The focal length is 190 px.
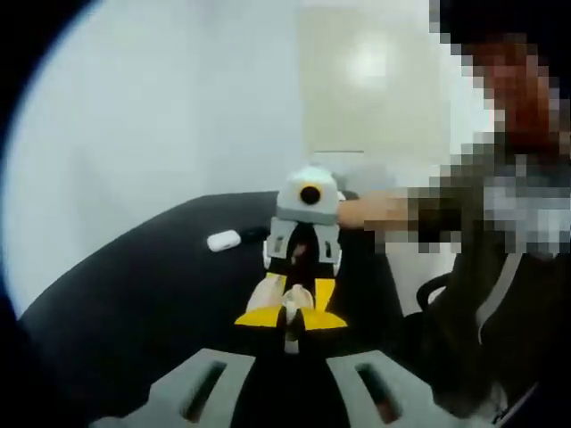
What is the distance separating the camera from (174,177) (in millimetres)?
631

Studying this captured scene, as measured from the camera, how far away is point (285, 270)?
19.2 cm

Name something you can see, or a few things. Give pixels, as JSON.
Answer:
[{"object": "earphone", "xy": [294, 305]}, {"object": "black table", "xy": [134, 303]}]

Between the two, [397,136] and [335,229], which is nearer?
[335,229]

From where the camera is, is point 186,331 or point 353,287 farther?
point 353,287

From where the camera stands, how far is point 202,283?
22.0 centimetres

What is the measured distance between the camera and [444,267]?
0.668 metres

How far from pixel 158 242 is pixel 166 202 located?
34.0 cm

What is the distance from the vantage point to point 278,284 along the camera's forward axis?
6.17 inches

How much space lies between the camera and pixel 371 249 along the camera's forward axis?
0.911ft

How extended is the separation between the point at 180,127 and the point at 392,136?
0.832m

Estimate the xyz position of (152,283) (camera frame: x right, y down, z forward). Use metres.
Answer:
(-0.206, 0.095, 0.211)

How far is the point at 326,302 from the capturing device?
0.534 ft

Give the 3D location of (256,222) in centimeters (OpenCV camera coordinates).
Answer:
(-7.9, 0.6, 42.1)

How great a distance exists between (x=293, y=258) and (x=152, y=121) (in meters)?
0.676

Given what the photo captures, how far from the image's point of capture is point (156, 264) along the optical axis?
0.856 ft

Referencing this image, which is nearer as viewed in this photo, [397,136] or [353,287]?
[353,287]

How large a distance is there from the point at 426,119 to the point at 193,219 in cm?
89.2
